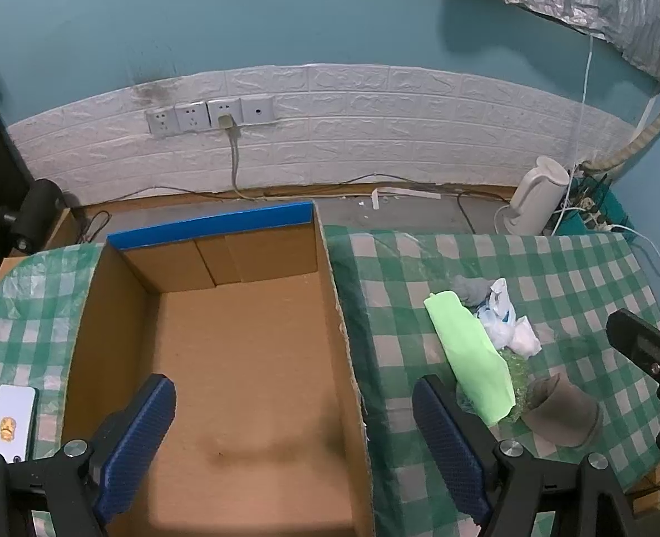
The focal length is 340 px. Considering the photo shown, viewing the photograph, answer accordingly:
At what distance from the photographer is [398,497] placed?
10.11 inches

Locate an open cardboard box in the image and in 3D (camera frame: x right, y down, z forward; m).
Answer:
(239, 382), at (-0.092, 0.117, 0.327)

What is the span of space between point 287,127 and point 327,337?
66.4cm

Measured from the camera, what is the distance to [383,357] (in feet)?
1.114

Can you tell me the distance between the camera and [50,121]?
0.659 meters

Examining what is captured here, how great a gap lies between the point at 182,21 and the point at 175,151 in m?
0.382

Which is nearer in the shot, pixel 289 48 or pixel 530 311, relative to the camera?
pixel 530 311

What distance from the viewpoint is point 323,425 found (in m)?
0.306

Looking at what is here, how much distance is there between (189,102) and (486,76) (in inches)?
30.44

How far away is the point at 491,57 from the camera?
0.685m

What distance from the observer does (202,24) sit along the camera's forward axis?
22.79 inches

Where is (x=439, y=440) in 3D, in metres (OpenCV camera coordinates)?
(0.035, 0.051, 0.090)

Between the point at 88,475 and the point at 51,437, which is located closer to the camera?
the point at 88,475

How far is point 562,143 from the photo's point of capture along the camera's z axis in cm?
90.1

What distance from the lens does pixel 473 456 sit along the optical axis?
0.072 meters

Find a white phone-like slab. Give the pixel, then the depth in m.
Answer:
(13,418), 0.256 m

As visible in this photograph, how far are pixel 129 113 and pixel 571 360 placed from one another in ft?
3.497

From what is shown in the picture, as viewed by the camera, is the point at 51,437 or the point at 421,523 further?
the point at 51,437

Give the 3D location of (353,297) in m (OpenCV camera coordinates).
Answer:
(0.027, 0.032, 0.380)
